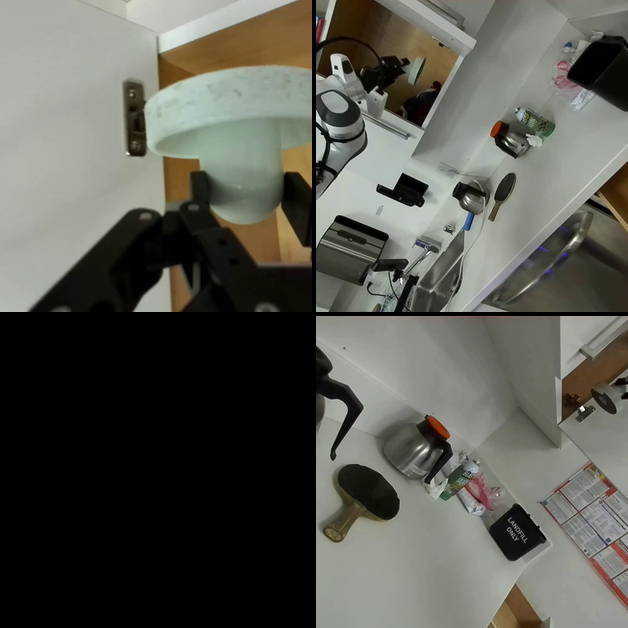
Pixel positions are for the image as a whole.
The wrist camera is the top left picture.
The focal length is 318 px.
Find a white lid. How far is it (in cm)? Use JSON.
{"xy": [240, 92], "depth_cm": 13.1}
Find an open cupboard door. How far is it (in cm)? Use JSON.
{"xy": [37, 152], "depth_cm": 21.0}
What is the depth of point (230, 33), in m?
0.28
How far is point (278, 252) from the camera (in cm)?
50.5
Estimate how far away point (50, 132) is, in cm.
21.8
